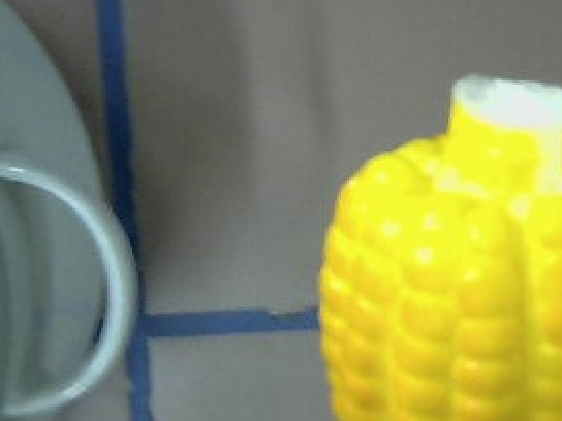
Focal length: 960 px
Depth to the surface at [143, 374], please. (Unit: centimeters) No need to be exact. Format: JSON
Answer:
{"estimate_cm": 41}
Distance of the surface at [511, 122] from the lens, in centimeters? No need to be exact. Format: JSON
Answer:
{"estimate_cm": 11}
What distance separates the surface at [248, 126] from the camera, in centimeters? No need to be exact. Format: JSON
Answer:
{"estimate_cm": 39}
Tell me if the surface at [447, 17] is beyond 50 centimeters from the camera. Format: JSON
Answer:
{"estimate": false}
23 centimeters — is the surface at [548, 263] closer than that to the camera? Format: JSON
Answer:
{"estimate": true}
